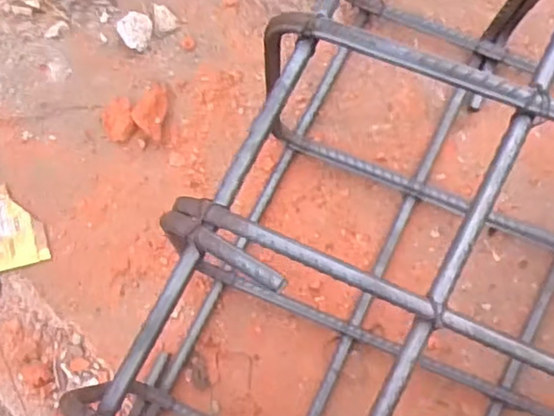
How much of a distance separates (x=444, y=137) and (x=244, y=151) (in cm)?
25.1

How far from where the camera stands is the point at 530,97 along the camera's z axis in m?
0.33

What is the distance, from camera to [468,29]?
0.56 m

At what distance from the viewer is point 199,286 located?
503 mm

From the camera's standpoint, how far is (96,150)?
525 millimetres

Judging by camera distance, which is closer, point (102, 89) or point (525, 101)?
point (525, 101)

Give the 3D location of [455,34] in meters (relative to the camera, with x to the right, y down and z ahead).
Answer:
(0.140, -0.137, 0.536)

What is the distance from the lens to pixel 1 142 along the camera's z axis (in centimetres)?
52.2

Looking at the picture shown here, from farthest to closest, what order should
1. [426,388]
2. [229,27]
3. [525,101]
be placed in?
[229,27]
[426,388]
[525,101]

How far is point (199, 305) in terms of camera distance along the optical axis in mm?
498

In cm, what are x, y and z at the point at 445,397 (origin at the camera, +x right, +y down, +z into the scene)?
(12.9, 14.7, 49.6)

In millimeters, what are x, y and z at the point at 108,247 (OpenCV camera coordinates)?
(-140, 32, 512)

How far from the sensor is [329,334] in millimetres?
501

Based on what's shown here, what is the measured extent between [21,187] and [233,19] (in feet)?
0.75

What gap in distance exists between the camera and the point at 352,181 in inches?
20.72

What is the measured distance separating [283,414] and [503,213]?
0.23m

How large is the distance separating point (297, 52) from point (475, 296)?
0.27 metres

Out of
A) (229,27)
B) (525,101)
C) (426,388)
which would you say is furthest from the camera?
(229,27)

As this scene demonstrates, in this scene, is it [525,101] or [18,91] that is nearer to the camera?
[525,101]

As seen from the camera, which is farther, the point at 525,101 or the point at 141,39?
the point at 141,39

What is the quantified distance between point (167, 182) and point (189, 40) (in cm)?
12.3

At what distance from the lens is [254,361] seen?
494 mm

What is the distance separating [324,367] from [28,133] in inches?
12.31
